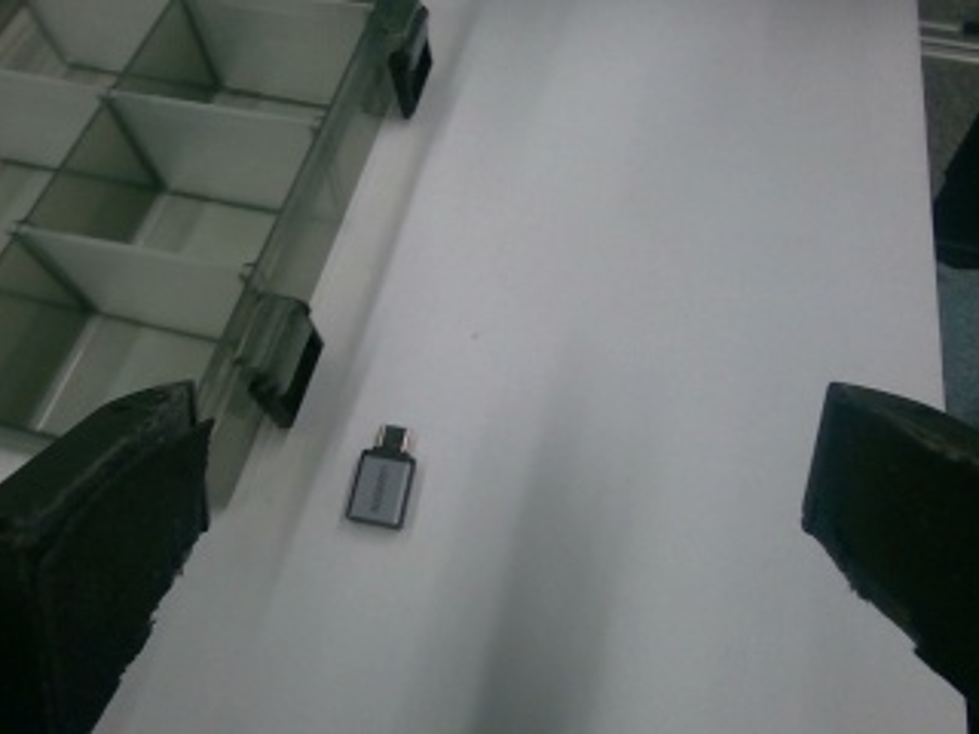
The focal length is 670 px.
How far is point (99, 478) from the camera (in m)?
0.066
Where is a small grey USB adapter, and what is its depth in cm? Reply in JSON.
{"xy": [387, 466], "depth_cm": 17.2}
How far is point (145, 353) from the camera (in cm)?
19.4
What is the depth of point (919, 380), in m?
0.187
